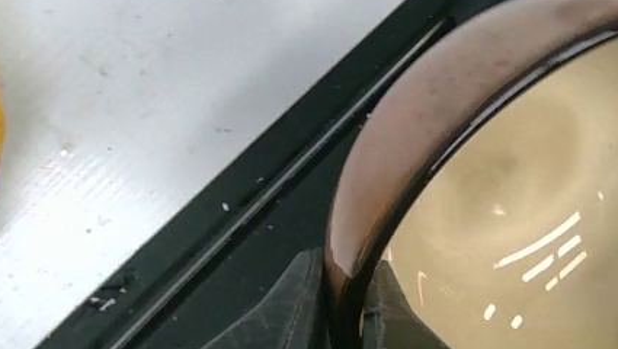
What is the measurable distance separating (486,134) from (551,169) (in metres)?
0.03

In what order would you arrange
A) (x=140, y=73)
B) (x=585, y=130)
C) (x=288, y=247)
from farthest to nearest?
(x=288, y=247), (x=140, y=73), (x=585, y=130)

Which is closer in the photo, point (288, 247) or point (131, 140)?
point (131, 140)

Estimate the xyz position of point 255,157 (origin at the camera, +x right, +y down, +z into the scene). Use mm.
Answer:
(-27, -9, 337)

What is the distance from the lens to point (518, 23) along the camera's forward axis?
4.61 inches

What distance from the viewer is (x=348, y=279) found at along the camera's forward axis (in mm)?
114

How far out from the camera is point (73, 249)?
30.1 cm

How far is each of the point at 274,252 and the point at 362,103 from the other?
0.321 ft

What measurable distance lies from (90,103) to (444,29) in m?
0.21

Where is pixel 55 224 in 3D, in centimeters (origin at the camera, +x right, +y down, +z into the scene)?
(-11.3, 2.3, 29.5)

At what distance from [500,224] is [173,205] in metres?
0.18

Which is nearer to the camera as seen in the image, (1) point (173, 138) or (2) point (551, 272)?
(2) point (551, 272)

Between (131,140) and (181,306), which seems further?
(181,306)

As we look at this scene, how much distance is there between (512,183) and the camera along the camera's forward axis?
0.18 meters

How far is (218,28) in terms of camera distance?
312mm

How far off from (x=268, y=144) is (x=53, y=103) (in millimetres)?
105

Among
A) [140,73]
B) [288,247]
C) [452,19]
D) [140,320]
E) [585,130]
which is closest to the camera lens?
[585,130]

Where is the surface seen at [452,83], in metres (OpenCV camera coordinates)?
(0.026, -0.016, 0.113)

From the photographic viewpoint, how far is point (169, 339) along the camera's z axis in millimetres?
332

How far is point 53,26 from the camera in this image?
27.9 centimetres

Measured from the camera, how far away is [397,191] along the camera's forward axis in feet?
0.35

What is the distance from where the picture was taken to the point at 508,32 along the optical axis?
11.6 cm

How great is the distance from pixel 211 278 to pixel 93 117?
102 mm
